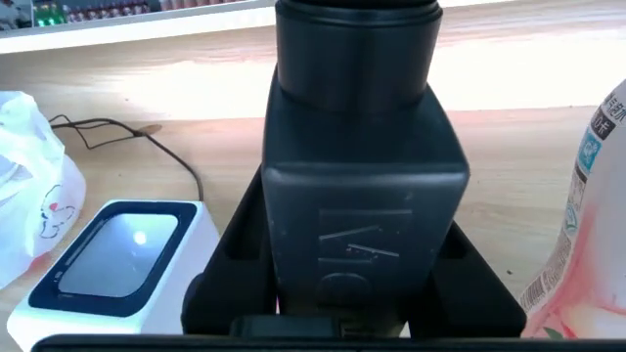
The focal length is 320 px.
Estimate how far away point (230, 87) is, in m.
0.508
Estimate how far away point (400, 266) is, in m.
0.069
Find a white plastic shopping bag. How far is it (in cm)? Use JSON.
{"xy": [42, 180], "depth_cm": 33.8}
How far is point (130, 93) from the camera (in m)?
0.556
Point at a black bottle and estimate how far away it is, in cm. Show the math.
Location: (366, 169)
Endpoints: (263, 159), (465, 159)
Span in pixels = 465 − 263 = 202 px
True span ≈ 3.5 cm
Depth = focal length × true span / span in pixels = 320 × 3.5 / 202 = 5.5 cm
